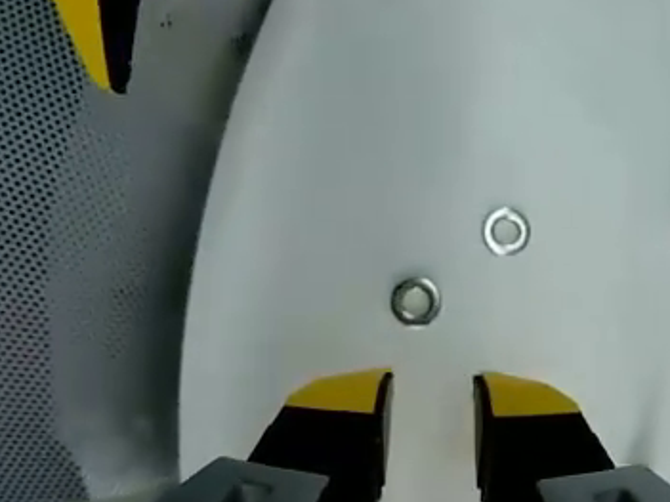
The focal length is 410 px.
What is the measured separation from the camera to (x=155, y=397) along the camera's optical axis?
8.16 inches

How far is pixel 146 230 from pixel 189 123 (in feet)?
0.178

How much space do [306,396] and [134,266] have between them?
0.402 feet

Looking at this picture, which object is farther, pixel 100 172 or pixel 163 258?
pixel 163 258

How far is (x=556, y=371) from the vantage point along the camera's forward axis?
0.452 feet

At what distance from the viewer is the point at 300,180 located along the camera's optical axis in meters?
0.167

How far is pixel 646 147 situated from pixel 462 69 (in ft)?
0.306

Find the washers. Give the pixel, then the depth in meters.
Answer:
(418, 300), 0.152 meters

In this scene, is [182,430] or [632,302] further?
[182,430]

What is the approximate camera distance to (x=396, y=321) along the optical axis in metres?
0.153

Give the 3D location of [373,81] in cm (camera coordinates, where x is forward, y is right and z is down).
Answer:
(16.7, 1.5, -7.4)

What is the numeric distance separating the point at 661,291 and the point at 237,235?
0.184m

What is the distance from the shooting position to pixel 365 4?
173mm

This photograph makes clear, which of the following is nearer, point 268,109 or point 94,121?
point 94,121

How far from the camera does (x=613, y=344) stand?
134 mm

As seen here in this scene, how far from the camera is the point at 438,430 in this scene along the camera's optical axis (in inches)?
5.71

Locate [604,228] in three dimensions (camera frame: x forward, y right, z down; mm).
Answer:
(140, 109, -7)

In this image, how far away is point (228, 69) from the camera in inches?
7.40
